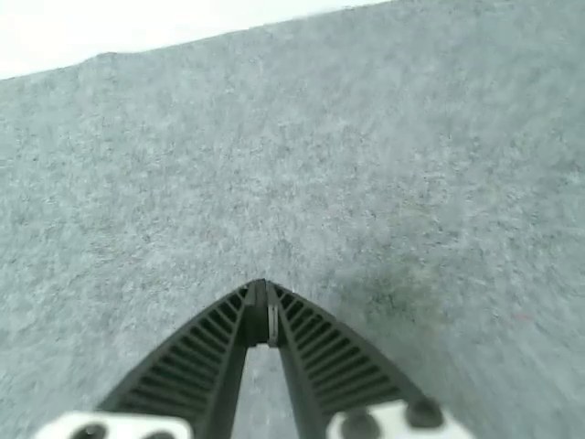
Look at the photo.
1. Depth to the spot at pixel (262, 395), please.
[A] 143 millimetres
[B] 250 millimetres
[B] 250 millimetres
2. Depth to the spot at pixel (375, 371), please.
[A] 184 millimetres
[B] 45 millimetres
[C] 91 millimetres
[C] 91 millimetres
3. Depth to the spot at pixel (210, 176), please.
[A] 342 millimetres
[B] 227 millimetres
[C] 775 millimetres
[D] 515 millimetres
[A] 342 millimetres
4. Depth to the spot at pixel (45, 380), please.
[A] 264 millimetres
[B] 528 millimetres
[A] 264 millimetres
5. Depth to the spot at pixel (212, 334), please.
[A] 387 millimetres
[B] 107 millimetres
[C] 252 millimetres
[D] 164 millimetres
[B] 107 millimetres
